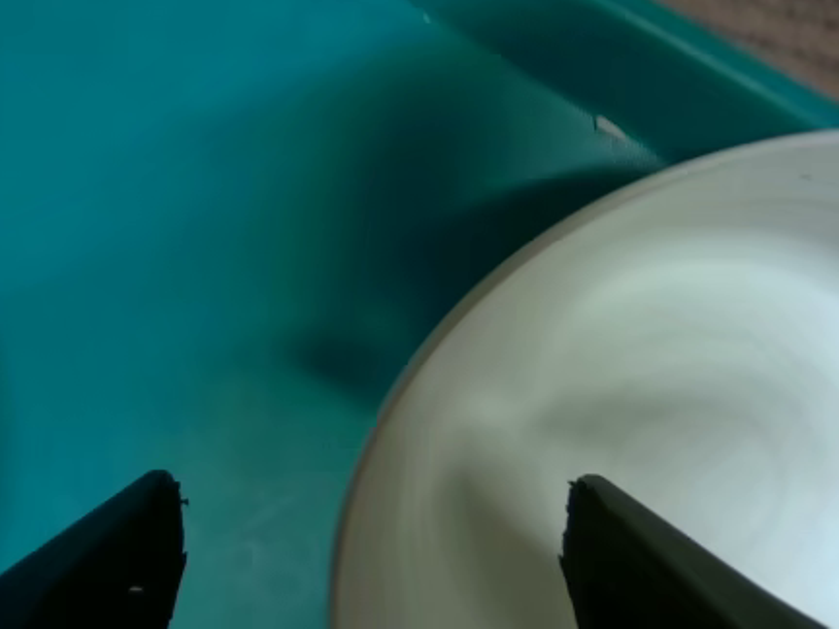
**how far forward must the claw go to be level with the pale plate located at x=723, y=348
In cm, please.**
~3.0 centimetres

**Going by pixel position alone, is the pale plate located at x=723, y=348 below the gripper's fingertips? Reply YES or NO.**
NO

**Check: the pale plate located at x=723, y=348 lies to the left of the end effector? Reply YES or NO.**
NO

